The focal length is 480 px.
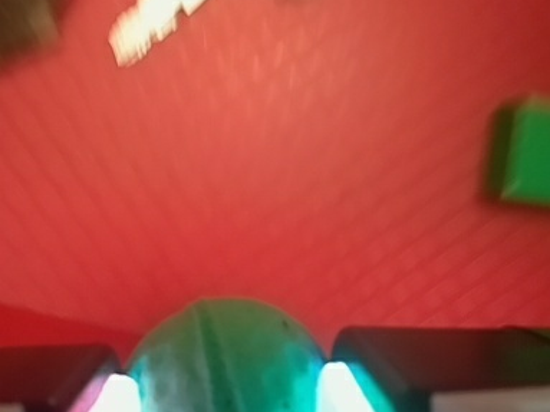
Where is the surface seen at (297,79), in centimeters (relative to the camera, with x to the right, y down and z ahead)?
(0.8, -4.0, 15.3)

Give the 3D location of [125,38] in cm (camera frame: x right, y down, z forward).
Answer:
(-4.5, -5.2, 14.0)

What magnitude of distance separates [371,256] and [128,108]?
9.3cm

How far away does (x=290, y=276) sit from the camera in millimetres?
159

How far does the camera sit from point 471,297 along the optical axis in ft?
0.555

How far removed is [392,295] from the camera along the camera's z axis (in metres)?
0.165

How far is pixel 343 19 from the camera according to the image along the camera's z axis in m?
0.152

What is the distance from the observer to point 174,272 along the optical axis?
0.500 ft

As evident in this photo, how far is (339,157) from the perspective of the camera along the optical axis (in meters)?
0.159

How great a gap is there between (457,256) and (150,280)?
103 millimetres

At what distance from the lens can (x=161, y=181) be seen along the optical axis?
0.150 m

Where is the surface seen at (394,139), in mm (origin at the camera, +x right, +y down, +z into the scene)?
(39, -22, 161)

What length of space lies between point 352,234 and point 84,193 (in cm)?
8.9

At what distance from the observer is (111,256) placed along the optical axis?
14.9 centimetres

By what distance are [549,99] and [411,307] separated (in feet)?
0.274

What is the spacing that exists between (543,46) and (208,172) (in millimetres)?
119

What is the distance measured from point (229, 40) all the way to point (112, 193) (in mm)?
61

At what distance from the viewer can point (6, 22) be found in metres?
0.126
